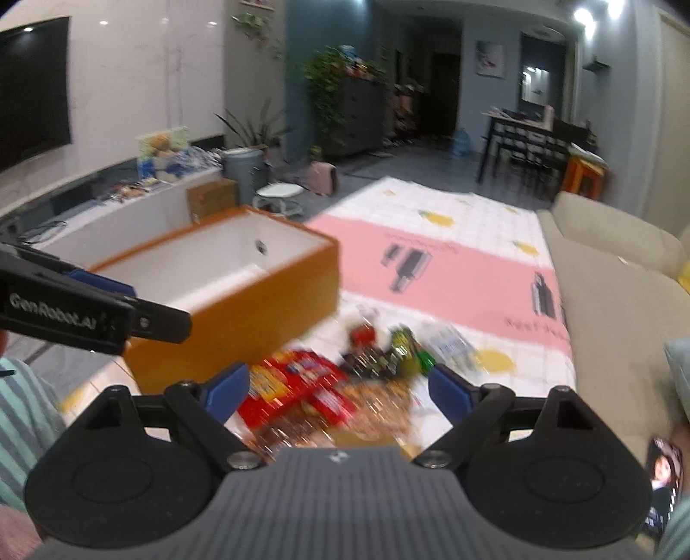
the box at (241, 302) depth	0.3m
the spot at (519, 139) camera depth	2.9m
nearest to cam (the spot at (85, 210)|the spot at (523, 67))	the spot at (85, 210)
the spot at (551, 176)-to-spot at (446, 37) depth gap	0.9m
